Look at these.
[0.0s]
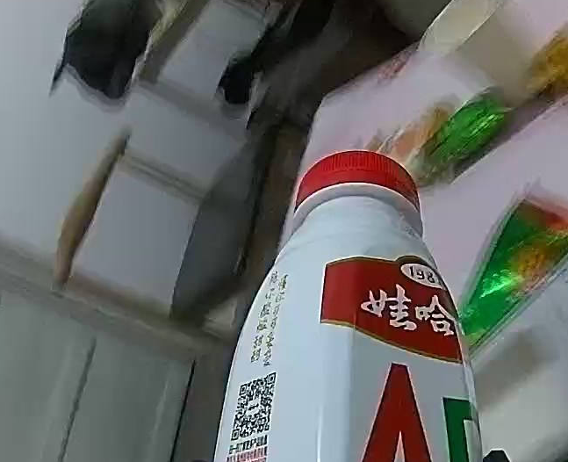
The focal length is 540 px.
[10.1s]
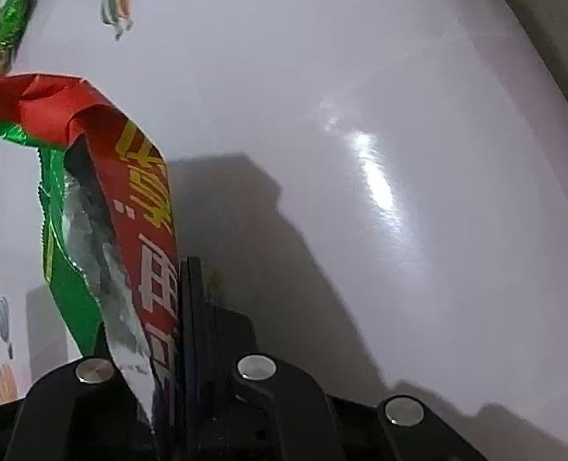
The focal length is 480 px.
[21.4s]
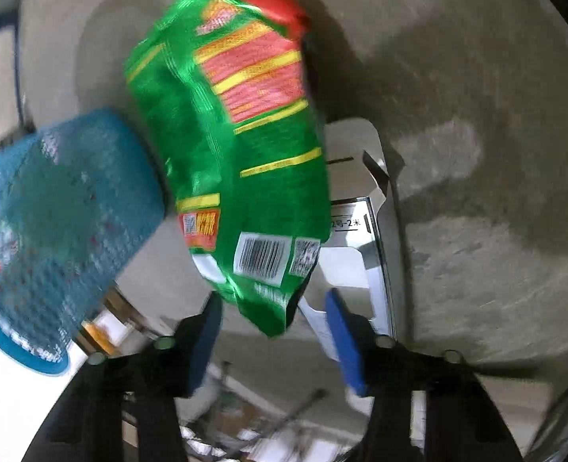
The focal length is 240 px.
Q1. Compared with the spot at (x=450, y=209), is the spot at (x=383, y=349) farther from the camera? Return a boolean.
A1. False

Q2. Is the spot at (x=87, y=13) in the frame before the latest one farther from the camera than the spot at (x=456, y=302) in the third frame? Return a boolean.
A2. True

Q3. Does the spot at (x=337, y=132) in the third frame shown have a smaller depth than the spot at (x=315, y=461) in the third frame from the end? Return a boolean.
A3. False

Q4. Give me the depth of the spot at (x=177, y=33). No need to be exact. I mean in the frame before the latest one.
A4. 0.2 metres.

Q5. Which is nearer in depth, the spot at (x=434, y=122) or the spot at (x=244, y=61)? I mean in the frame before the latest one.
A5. The spot at (x=434, y=122).

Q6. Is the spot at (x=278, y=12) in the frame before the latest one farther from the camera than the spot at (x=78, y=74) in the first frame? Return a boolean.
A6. False

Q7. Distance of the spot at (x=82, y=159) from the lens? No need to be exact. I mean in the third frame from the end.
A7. 1.8 metres.

